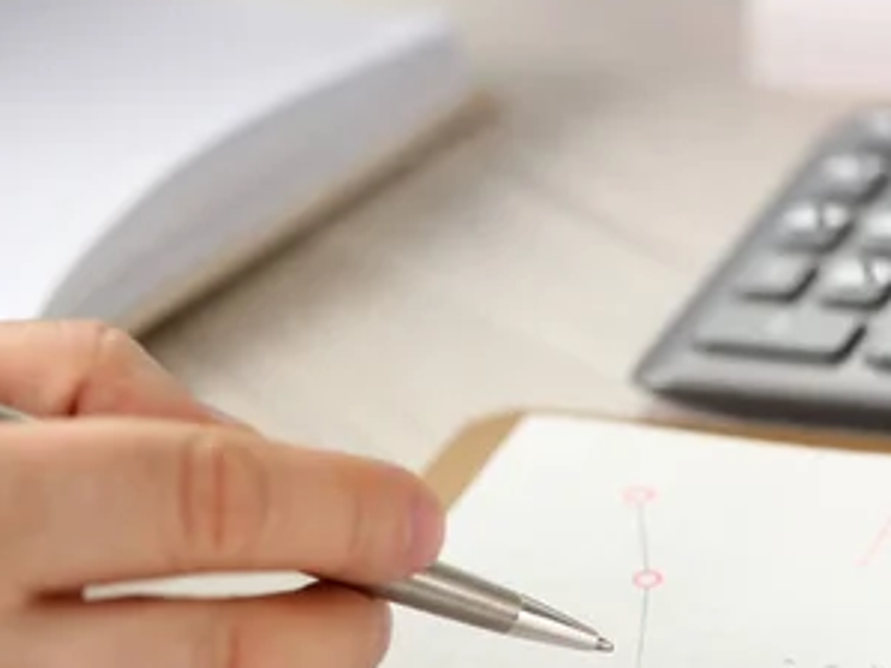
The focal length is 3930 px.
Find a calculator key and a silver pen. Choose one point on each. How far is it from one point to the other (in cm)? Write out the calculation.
Calculator key: at (779, 332), depth ~ 79.7 cm
Silver pen: at (409, 591), depth ~ 65.5 cm
Offset across the image ~ 8.5 cm
Depth offset = 79.7 - 65.5 = 14.2 cm
Distance = sqrt(offset across the image**2 + depth offset**2) = sqrt(8.5**2 + 14.2**2) = 16.5 cm
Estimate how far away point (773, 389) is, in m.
0.78
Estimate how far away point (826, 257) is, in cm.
83.1
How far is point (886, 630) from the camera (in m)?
0.69
